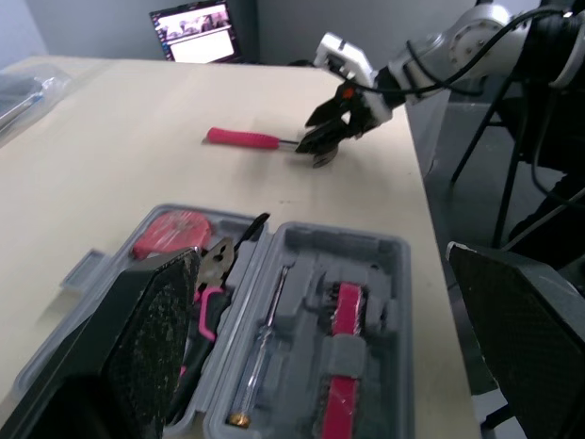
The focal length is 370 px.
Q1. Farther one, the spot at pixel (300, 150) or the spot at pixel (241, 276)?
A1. spot at pixel (300, 150)

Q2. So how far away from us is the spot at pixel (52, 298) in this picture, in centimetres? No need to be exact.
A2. 29

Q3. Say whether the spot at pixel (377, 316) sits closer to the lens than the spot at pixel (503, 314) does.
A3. no

